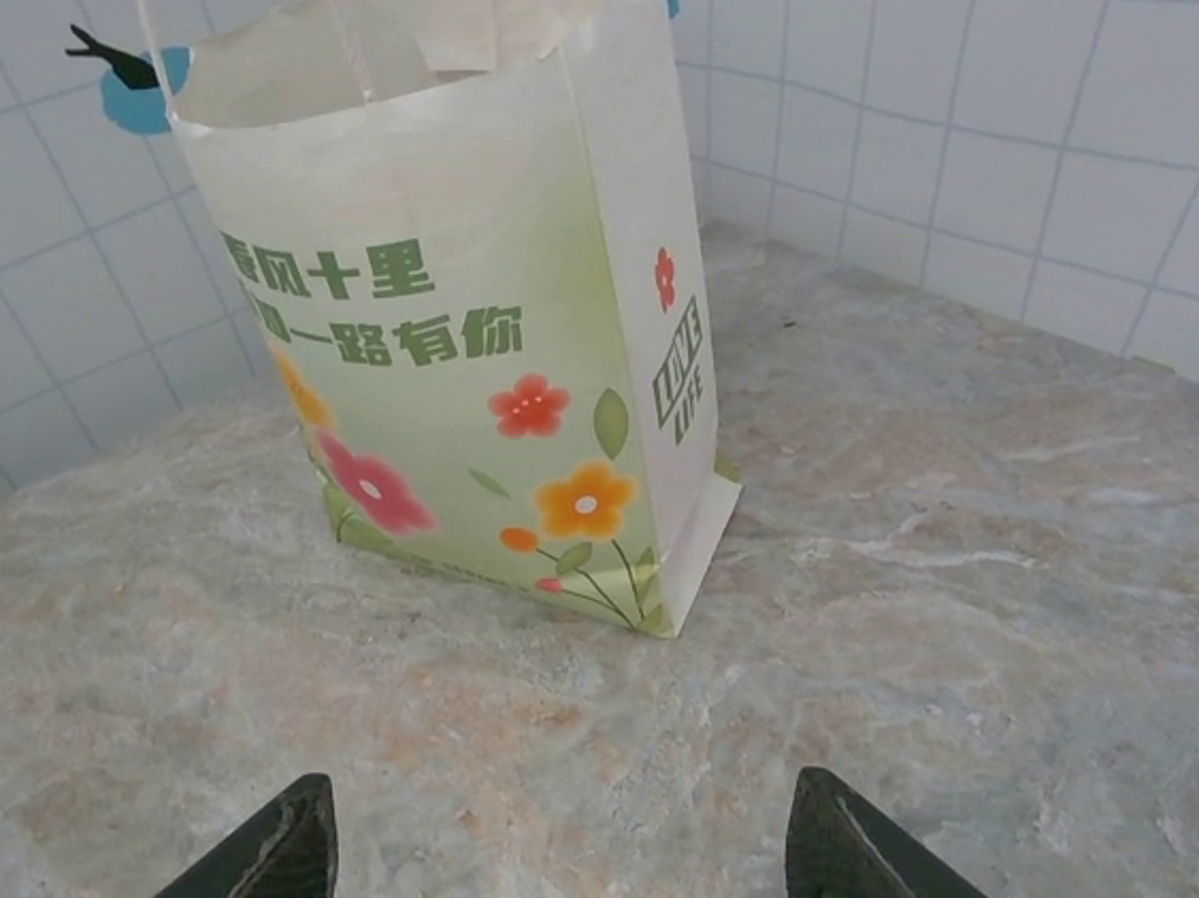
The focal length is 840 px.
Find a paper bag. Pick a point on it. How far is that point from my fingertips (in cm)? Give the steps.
Where the fingertips would meet: pixel (564, 816), depth ~ 9.5 cm
Paper bag: pixel (446, 181), depth ~ 24.6 cm
Forward = object depth - fingertip depth = 24.6 - 9.5 = 15.1 cm
Right of the fingertips ~ -3.2 cm
Down from the fingertips ~ -13.2 cm
Straight-line distance = sqrt(forward**2 + right**2 + down**2) = sqrt(15.1**2 + (-3.2)**2 + (-13.2)**2) = 20.3 cm
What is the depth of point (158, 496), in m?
0.545
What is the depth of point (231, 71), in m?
0.311
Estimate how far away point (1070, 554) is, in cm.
40.6
